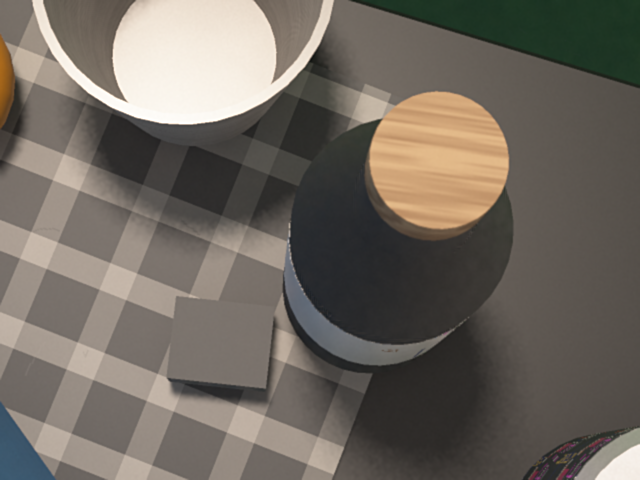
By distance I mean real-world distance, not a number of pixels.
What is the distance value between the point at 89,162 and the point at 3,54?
53 millimetres

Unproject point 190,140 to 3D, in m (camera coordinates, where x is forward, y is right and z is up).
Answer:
(0.575, -0.043, 0.033)

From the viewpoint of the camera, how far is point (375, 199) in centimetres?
37.7

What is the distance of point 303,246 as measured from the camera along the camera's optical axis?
453mm

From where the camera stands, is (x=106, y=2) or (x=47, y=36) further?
(x=106, y=2)

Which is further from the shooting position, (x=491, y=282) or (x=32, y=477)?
(x=32, y=477)

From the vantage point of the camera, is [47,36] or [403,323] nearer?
[403,323]

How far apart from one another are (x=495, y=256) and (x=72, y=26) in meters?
0.172

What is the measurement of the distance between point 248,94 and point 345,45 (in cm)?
4.0

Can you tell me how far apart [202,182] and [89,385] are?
0.264 feet

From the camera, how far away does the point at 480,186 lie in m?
0.369

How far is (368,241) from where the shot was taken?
1.371 ft

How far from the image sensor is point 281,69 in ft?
1.902

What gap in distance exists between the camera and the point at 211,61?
0.604 meters

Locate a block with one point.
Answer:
(220,344)

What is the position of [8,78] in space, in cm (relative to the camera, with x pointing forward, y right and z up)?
(56.9, -10.3, 5.3)

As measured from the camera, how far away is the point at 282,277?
1.961 ft

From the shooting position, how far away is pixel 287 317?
59.6 centimetres
